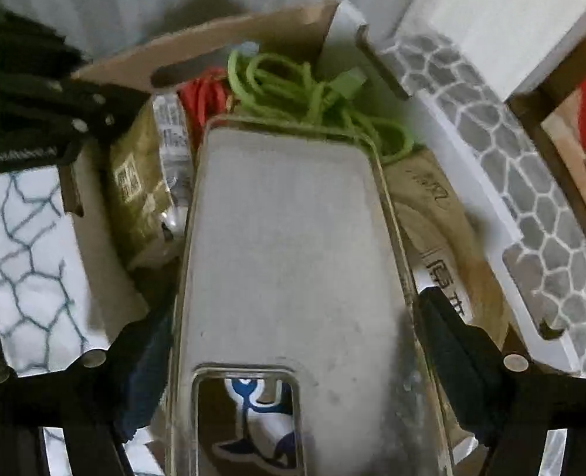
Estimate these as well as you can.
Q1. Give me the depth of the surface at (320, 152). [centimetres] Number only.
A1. 14.8

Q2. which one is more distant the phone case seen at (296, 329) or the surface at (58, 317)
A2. surface at (58, 317)

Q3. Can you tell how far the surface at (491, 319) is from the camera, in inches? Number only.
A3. 5.7

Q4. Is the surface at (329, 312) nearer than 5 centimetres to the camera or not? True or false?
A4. False

